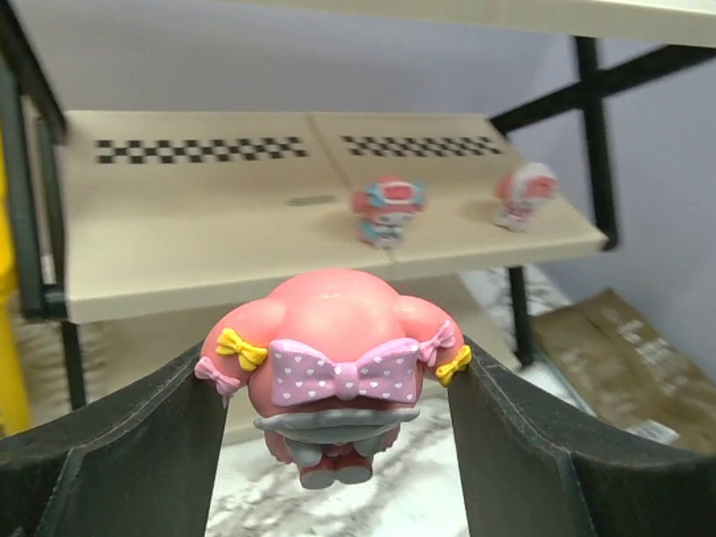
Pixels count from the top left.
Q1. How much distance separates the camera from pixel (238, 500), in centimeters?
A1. That's 47.3 cm.

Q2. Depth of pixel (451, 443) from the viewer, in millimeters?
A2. Maybe 562 mm.

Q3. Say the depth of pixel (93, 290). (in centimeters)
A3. Around 32.8 cm.

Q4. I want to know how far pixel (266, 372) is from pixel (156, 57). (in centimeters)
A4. I'd say 56.0 cm.

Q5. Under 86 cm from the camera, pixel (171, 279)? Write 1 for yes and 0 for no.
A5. 1

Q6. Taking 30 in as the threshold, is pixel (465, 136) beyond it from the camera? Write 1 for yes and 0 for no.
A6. 0

